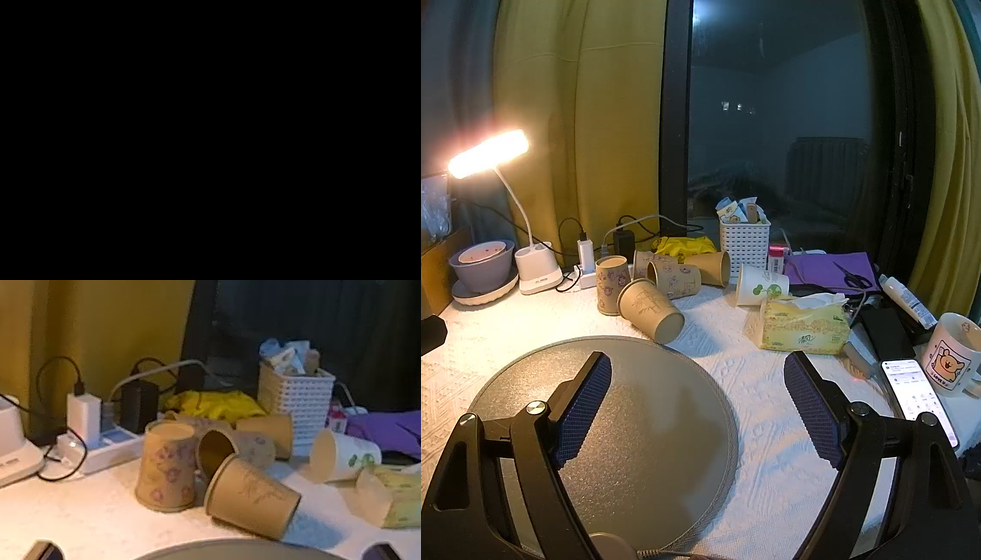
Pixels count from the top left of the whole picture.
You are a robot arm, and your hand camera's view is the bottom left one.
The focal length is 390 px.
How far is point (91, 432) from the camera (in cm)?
48.3
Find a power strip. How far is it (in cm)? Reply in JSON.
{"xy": [111, 445], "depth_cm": 50.1}
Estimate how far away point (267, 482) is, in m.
0.388
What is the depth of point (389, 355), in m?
1.216
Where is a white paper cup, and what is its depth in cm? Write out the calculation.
Location: (343, 455)
Endpoints: (337, 483), (352, 437)
Size in the image = √((352 − 337)² + (483 − 437)²) = 48 px
Real size ≈ 6.5 cm
Depth = focal length × real size ÷ size in the image = 390 × 6.5 ÷ 48 = 52.8 cm
